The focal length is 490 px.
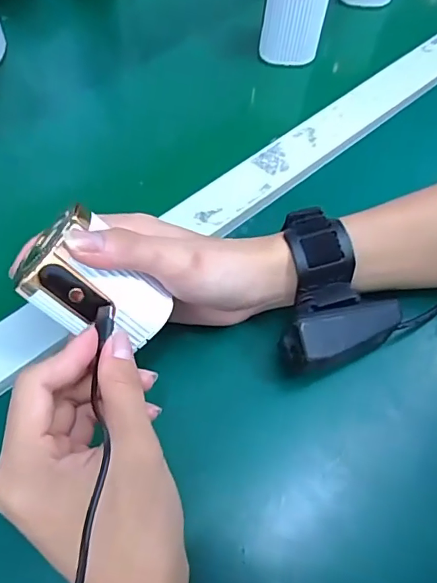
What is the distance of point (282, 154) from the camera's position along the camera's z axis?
421 millimetres

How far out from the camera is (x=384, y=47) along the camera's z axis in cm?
76.3

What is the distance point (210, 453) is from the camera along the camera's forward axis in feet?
0.989

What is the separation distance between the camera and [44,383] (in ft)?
0.649

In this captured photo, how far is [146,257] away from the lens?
23.9cm

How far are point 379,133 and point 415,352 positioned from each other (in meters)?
0.199

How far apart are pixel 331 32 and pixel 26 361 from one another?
0.648 metres

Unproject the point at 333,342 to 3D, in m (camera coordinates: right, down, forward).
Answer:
(0.063, 0.033, 0.291)

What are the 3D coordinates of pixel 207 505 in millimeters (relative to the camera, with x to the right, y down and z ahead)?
(-9, 130, 283)

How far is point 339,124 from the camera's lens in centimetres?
45.0

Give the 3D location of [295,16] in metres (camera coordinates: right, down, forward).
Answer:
(0.062, -0.238, 0.466)

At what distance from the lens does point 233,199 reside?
0.388 m

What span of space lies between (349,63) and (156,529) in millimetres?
748

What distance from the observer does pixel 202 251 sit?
26.4cm

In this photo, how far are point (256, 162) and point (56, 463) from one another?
0.989 ft

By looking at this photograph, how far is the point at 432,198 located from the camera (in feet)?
1.068
